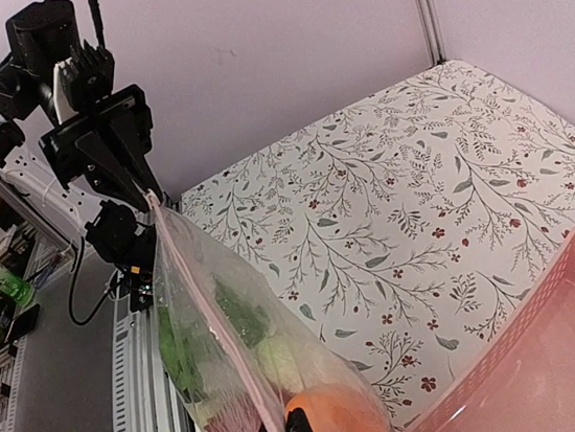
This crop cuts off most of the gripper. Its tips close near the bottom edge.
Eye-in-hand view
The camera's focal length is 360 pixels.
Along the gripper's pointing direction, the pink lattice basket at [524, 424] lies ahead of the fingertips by 90 mm.
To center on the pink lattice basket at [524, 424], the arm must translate right.
